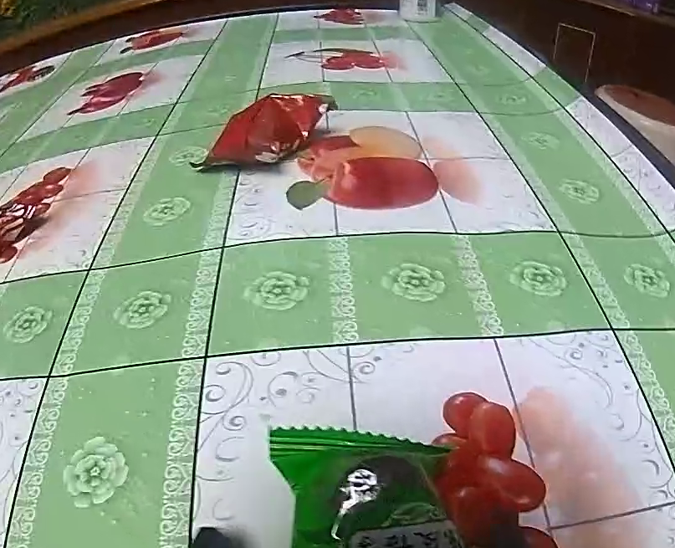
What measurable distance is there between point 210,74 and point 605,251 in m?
0.33

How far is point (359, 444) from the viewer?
11.2cm

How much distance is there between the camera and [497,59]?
0.40m

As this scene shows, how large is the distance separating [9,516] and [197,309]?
9.6 centimetres

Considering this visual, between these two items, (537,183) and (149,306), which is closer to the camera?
(149,306)

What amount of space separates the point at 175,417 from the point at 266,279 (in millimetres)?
64

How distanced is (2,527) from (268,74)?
0.35 metres

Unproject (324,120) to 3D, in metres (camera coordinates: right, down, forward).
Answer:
(-0.008, -0.093, 0.301)

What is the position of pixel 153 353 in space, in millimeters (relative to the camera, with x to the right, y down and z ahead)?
(-62, 25, 165)

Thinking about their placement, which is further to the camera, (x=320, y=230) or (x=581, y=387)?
(x=320, y=230)

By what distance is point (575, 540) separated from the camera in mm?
109

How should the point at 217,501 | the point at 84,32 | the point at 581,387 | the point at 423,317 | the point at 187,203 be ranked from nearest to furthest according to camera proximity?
the point at 217,501
the point at 581,387
the point at 423,317
the point at 187,203
the point at 84,32

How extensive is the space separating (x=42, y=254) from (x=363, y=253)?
5.94 inches

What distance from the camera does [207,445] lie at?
0.14 metres

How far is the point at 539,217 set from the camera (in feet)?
0.72

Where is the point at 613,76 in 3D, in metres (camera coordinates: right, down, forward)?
(0.708, -0.573, 1.169)

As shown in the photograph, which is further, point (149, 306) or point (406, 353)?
point (149, 306)

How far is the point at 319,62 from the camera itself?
0.40m

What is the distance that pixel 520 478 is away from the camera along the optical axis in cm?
12.4

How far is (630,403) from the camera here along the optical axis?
14.1 cm

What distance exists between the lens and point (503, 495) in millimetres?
121

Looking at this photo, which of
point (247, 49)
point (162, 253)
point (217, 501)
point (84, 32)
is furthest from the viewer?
point (84, 32)

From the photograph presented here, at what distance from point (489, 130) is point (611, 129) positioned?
0.07m
